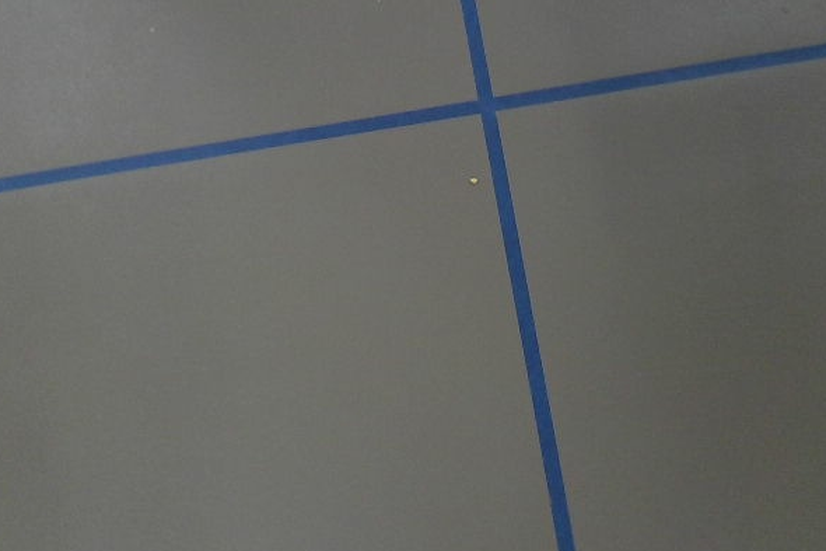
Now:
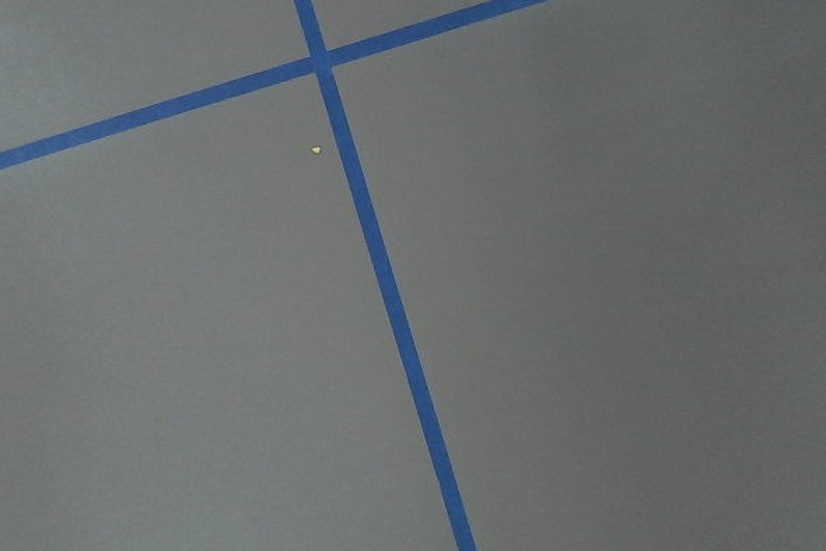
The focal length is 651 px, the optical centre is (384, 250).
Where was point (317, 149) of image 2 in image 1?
[474, 179]
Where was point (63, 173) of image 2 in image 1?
[246, 171]
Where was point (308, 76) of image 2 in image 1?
[474, 116]
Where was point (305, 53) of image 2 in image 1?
[474, 97]
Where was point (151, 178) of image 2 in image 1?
[323, 186]
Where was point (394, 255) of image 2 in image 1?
[533, 284]
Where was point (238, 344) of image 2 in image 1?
[381, 344]
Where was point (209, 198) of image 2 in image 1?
[372, 210]
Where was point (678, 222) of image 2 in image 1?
[799, 288]
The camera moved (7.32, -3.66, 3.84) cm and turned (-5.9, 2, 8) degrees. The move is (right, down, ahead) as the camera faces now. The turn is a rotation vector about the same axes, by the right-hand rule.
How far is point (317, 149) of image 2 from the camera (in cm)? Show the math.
Same point in image 1: (474, 179)
Lens distortion: small
With the camera's turn undone = (474, 179) rotated by (5.9, -2, -8) degrees = (437, 100)
Disparity in x = 437 - 317 = 120 px
Pixels from centre = 437 - 384 = 53 px
Depth = (focal length * move right - pixels from centre * move ahead) / disparity = (651 * 7.32 - 53 * 3.84) / 120 = (4765.32 - 203.52) / 120 = 4561.8 / 120 = 38.0 cm
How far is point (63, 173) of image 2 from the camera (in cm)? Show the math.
Same point in image 1: (246, 171)
Lens distortion: small
With the camera's turn undone = (246, 171) rotated by (5.9, -2, -8) degrees = (205, 123)
Disparity in x = 205 - 63 = 142 px
Pixels from centre = 205 - 384 = -179 px
Depth = (focal length * move right - pixels from centre * move ahead) / disparity = (651 * 7.32 - (-179) * 3.84) / 142 = (4765.32 - (-687.36)) / 142 = 5452.68 / 142 = 38.4 cm
